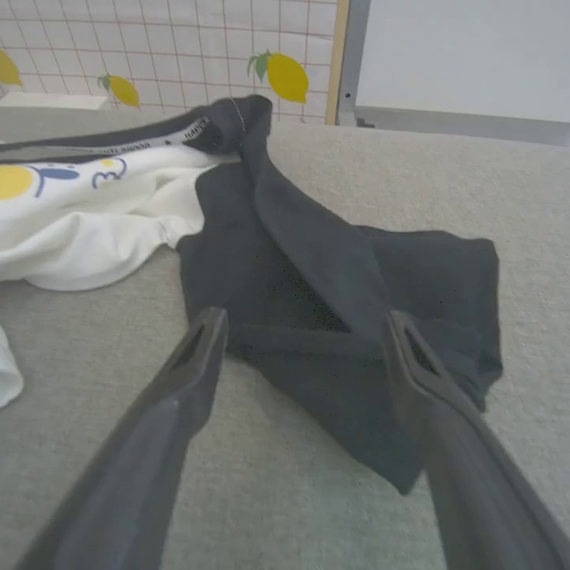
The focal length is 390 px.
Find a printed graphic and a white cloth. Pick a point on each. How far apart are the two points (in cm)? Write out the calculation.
Printed graphic: at (288, 77), depth ≈ 70.2 cm
White cloth: at (70, 250), depth ≈ 17.4 cm
Difference across the image ≈ 37.3 cm
Depth difference = 70.2 - 17.4 = 52.8 cm
Total distance = √(difference across the image² + depth difference²) = √(37.3² + 52.8²) = 64.6 cm
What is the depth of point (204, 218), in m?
0.208
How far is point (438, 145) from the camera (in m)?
0.308
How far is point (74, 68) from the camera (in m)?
0.720
